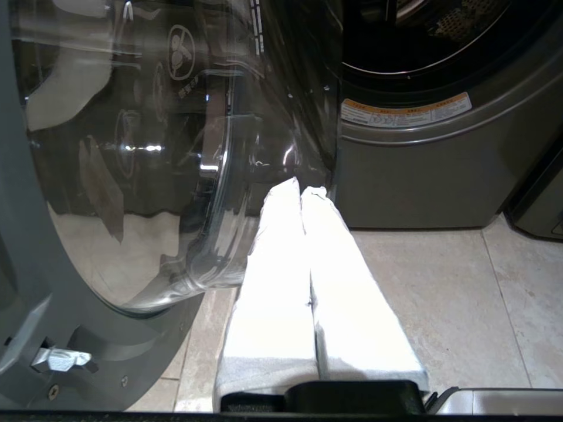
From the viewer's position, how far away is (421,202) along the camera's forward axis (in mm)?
856

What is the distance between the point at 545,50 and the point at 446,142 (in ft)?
0.651

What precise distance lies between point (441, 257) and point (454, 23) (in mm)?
502

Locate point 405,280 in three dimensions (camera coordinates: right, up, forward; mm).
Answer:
(273, -155, 862)

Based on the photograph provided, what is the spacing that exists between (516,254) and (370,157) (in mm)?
466

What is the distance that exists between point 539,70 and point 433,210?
338 millimetres

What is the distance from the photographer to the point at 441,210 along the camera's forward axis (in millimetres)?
880

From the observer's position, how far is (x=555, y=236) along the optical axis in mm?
927

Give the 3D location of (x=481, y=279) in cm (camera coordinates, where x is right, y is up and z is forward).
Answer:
(44.5, -15.3, 87.2)

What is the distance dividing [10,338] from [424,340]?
767mm

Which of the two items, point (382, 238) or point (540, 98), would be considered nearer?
point (540, 98)

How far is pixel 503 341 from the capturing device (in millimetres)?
780

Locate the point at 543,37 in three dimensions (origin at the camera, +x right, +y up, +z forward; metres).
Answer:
(0.405, 0.270, 0.612)

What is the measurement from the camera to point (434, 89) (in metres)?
0.694

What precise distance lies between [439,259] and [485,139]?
11.83 inches

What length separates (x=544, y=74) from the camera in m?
0.638

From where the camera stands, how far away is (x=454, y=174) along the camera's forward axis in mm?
795

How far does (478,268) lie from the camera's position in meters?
0.891

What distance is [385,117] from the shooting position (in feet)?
2.325
